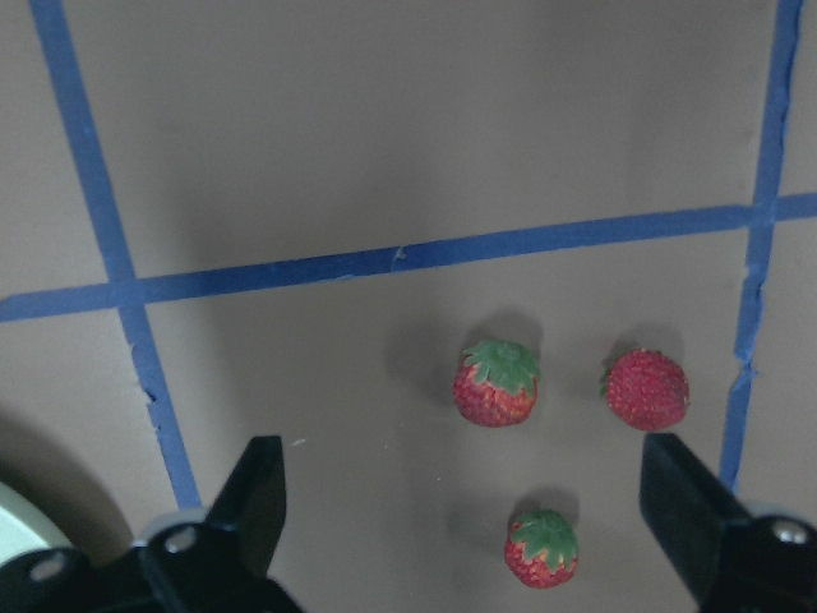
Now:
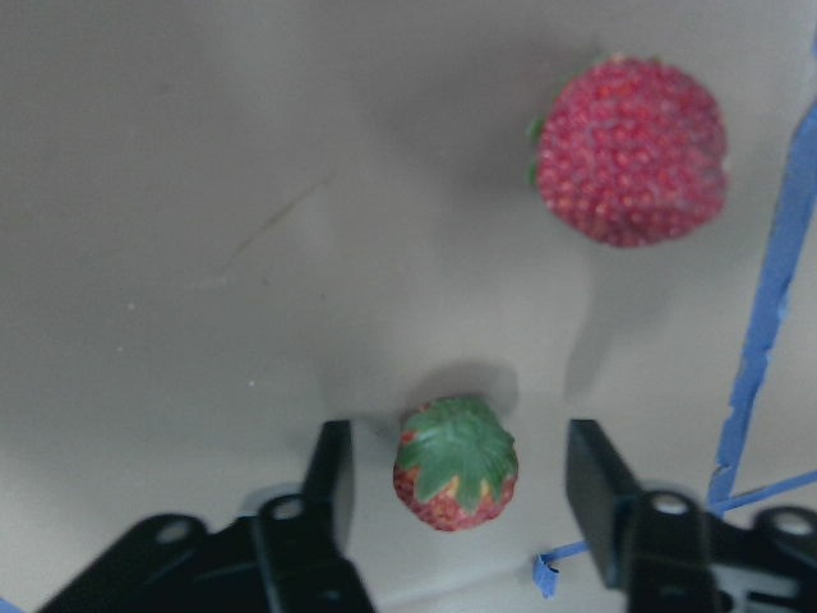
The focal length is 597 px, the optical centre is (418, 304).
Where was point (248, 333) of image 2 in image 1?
[450, 448]
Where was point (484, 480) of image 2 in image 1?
[561, 554]
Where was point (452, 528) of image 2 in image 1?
[540, 585]
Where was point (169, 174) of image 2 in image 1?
[448, 367]
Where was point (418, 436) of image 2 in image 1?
[524, 524]
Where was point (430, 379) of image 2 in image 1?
[532, 494]
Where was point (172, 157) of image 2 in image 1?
[452, 361]
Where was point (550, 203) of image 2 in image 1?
[611, 404]
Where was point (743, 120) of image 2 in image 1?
[701, 382]
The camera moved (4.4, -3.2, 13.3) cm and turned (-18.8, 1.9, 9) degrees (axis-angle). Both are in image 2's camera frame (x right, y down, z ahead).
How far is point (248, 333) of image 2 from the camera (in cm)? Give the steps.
Match in image 1: (450, 448)
Lens distortion: small
With the camera's turn undone = (450, 448) rotated by (18.8, -1.9, -9) degrees = (436, 245)
Shift in x = 436 - 248 = 188 px
Pixels from centre = 436 - 418 = 18 px
Depth = (focal length * move right - pixels from centre * move ahead) / shift = (597 * 4.4 - 18 * 13.3) / 188 = (2626.8 - 239.4) / 188 = 2387.4 / 188 = 12.7 cm
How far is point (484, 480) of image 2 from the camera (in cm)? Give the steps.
Match in image 1: (561, 554)
Lens distortion: small
With the camera's turn undone = (561, 554) rotated by (18.8, -1.9, -9) degrees = (551, 323)
Shift in y = 323 - 480 = -157 px
Pixels from centre = 323 - 304 = 19 px
Depth = (focal length * move down - pixels from centre * move ahead) / shift = (597 * (-3.2) - 19 * 13.3) / (-157) = (-1910.4 - 252.7) / (-157) = -2163.1 / (-157) = 13.8 cm
